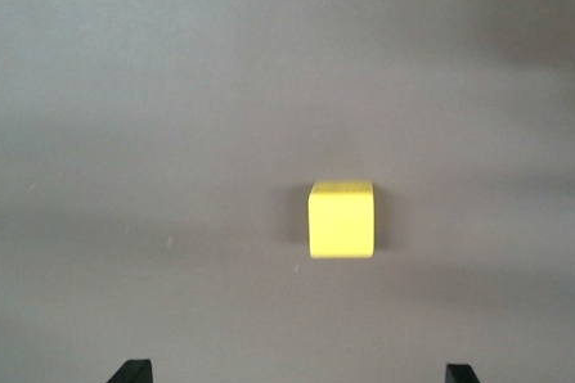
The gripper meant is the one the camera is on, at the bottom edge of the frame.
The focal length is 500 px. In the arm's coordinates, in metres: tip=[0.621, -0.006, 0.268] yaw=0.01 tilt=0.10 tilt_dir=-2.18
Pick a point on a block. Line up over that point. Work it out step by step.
Block: at (342, 219)
Spot straight below the gripper: (335, 216)
Error right in the picture ~ 0.006 m
Error up in the picture ~ -0.001 m
Picture right, in the arm's axes = (cos(yaw), sin(yaw)) = (cos(0.01), sin(0.01)) = (1.000, 0.010)
Picture up, in the arm's axes = (-sin(yaw), cos(yaw)) = (-0.010, 1.000)
Move = error right * picture right + error up * picture up = 0.006 * (1.000, 0.010) + (-0.001) * (-0.010, 1.000) = (0.006, -0.001) m
New position = tip + move = (0.621, -0.006) + (0.006, -0.001) = (0.627, -0.007) m
Distance to move = sqrt(0.006**2 + (-0.001)**2) = 0.006 m
Lined up to begin with (within 0.02 m)? 0.006 < 0.02, so yes
